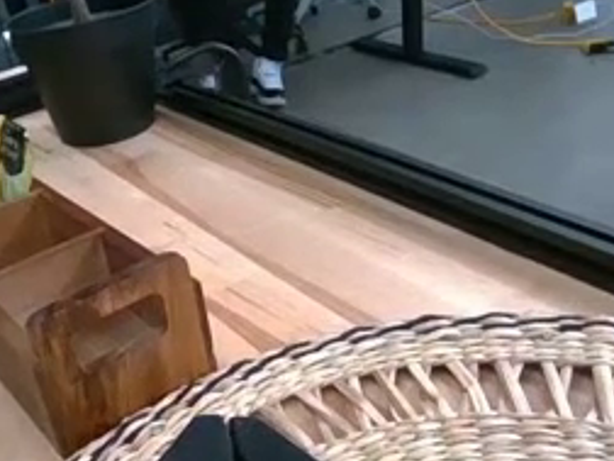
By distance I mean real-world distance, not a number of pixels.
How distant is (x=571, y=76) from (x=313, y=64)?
105.6cm

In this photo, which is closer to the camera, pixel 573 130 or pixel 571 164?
pixel 571 164

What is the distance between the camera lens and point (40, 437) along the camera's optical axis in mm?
317

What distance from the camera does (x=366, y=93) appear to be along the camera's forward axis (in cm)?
315.4

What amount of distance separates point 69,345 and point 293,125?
0.31m

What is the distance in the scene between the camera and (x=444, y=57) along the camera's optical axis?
3.32m

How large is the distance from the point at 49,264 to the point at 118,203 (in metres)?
0.15

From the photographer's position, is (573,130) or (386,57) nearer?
(573,130)

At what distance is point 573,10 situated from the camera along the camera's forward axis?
359.1 centimetres

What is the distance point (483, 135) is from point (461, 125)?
104 mm

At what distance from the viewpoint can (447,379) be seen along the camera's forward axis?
32.5 cm

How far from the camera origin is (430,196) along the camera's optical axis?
1.501ft

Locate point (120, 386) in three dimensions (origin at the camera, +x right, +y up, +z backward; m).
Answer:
(-0.079, -0.066, -0.324)

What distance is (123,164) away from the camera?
0.58 metres

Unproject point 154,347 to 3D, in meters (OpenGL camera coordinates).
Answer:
(-0.065, -0.050, -0.329)

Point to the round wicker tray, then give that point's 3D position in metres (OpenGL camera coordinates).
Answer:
[590, 457], at (0.095, -0.078, -0.282)

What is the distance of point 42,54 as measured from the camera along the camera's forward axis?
604mm

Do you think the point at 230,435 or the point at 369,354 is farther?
the point at 369,354
